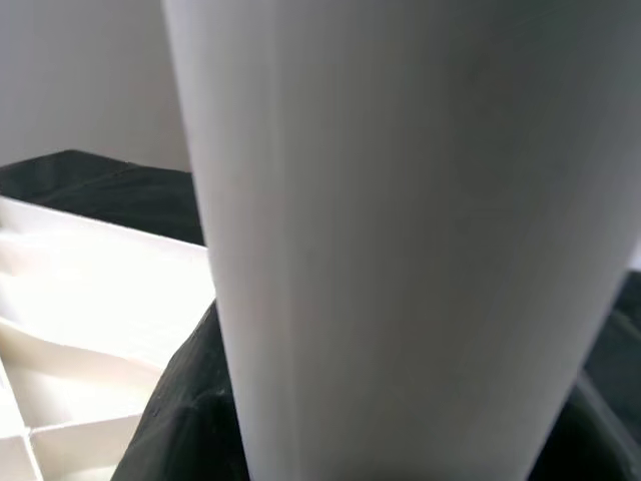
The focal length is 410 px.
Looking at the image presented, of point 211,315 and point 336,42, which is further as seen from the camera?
point 211,315

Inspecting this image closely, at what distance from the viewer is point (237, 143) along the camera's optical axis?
0.049 metres

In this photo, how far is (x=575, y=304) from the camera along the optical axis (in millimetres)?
55

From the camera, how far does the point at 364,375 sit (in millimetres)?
55

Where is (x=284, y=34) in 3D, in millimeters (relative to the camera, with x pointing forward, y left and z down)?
(41, 4, -21)

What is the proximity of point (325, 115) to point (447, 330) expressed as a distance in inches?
1.19

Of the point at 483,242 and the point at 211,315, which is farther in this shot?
the point at 211,315

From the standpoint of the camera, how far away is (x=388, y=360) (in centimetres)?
5.4

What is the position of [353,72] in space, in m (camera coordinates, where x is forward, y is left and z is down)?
(0.041, -0.003, -0.016)

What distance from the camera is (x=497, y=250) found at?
0.046 m

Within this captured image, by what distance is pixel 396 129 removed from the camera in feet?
0.136

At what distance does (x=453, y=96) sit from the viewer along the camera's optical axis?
4.0 centimetres

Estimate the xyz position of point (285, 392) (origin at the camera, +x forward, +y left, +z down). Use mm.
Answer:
(60, 5, 24)

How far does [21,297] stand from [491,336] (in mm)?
363

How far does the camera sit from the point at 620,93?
42 millimetres

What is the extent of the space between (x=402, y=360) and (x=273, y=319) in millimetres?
18

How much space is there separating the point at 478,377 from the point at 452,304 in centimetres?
1.3

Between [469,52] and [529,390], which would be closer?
[469,52]

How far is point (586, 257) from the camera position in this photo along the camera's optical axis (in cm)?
5.1

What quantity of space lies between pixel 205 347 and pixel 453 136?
0.172ft

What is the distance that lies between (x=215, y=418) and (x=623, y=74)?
0.069m
